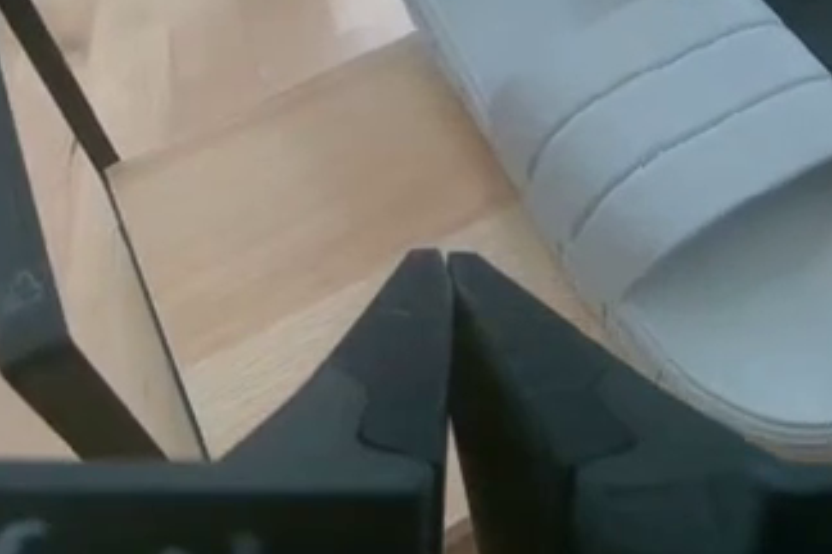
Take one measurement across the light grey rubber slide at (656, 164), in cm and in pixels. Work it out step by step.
Real size ~ 9.2 cm
Opposite edges: (546, 237), (815, 62)
Apparent size = sqrt((815 - 546)**2 + (237 - 62)**2) = 321 px
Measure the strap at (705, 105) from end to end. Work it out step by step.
Real size ~ 9.2 cm
Opposite edges: (526, 206), (804, 50)
Apparent size = sqrt((804 - 526)**2 + (206 - 50)**2) = 319 px
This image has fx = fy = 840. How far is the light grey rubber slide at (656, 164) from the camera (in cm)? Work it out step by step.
Depth = focal length * real size / apparent size = 840 * 9.2 / 321 = 24.1 cm
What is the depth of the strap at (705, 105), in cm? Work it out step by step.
Depth = focal length * real size / apparent size = 840 * 9.2 / 319 = 24.2 cm
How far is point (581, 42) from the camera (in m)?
0.26
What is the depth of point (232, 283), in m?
0.29
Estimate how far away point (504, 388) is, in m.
0.08
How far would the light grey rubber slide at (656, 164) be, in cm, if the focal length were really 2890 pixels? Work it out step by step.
Depth = focal length * real size / apparent size = 2890 * 9.2 / 321 = 82.8 cm
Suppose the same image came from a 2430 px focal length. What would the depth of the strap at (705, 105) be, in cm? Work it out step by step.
Depth = focal length * real size / apparent size = 2430 * 9.2 / 319 = 70.1 cm
